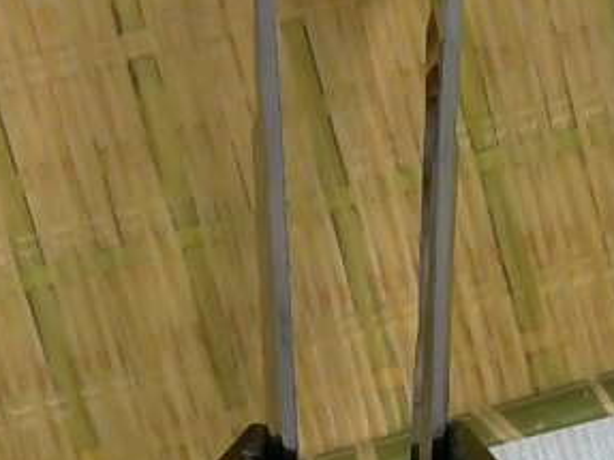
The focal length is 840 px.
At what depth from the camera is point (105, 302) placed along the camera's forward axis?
187 mm

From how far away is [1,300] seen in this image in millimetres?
186

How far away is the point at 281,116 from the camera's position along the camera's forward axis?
18.9 cm

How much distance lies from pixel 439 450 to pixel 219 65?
101 mm

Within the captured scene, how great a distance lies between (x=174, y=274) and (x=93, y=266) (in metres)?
0.018

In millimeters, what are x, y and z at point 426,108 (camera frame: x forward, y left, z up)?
(189, -27, 27)

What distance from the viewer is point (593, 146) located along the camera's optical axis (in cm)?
18.6

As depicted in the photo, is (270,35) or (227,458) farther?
(270,35)

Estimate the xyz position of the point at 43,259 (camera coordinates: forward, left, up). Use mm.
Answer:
(187, 57, -7)

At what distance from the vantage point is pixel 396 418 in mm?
187

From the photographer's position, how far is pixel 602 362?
0.180 m

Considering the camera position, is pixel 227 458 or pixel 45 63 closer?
pixel 227 458

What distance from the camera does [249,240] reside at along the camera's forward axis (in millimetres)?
189

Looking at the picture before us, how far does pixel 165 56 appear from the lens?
189 millimetres

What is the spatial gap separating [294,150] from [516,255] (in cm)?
5.5

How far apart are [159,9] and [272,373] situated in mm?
82

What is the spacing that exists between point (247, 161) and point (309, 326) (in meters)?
0.039

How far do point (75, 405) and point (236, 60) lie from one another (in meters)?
0.083

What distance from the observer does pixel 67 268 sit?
0.187 meters

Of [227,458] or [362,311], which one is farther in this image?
[362,311]

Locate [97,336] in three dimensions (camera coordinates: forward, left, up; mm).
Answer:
(187, 46, -24)
